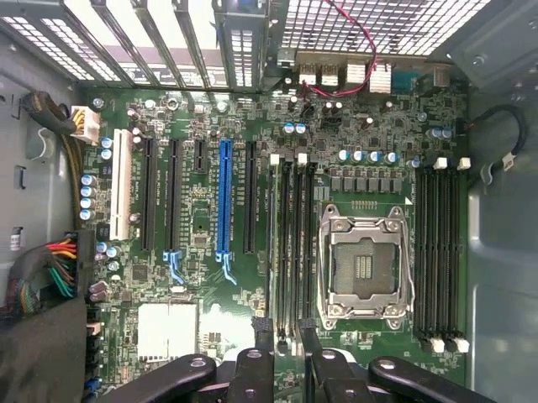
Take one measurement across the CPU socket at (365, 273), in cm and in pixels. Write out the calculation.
True span ≈ 8.3 cm
Edge pixels: (365, 217), (365, 318)
Span in the image = 318 - 217 = 101 px
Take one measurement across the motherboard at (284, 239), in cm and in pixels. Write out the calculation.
True span ≈ 30.6 cm
Edge pixels: (96, 242), (465, 237)
Span in the image = sqrt((465 - 96)^2 + (242 - 237)^2) = 369 px
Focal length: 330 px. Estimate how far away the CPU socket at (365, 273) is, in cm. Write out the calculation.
Distance = focal length * true span / span in the image = 330 * 8.3 / 101 = 27.1 cm
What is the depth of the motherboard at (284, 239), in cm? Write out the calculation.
Distance = focal length * true span / span in the image = 330 * 30.6 / 369 = 27.4 cm
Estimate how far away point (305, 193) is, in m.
0.27
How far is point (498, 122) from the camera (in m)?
0.25
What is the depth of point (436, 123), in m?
0.28
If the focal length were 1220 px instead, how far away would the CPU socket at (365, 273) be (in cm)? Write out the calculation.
Distance = focal length * true span / span in the image = 1220 * 8.3 / 101 = 100.3 cm
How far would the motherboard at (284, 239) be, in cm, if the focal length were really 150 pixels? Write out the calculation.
Distance = focal length * true span / span in the image = 150 * 30.6 / 369 = 12.4 cm
